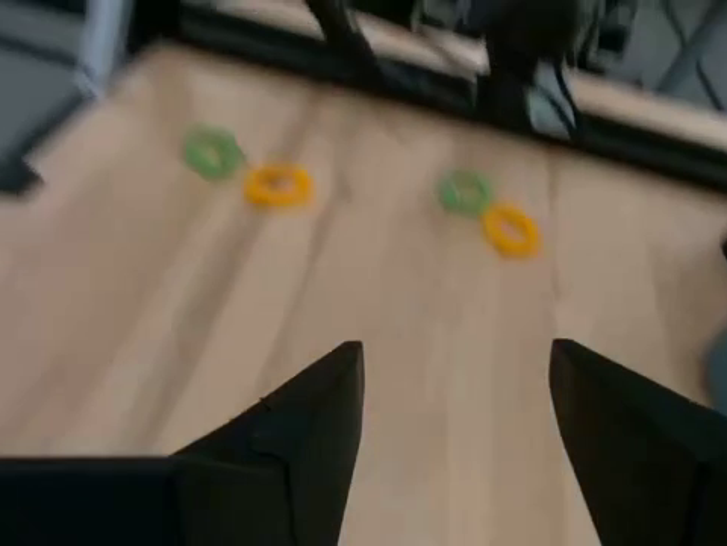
Q1. Am I right that the spot at pixel [599, 188] is closer to the camera than the spot at pixel [602, 399], or not? Reply YES or NO.
A1. NO

Q2. Am I right that the spot at pixel [529, 436] is closer to the camera than the spot at pixel [630, 138], or not? Reply YES or NO.
A2. YES

Q3. Am I right that the spot at pixel [458, 172] is closer to the camera than the spot at pixel [594, 342], or not? Reply YES or NO.
A3. NO

Q4. Need depth of the spot at pixel [502, 361] from the camera. In centimeters, please. No need to be exact.
A4. The spot at pixel [502, 361] has a depth from the camera of 33cm.

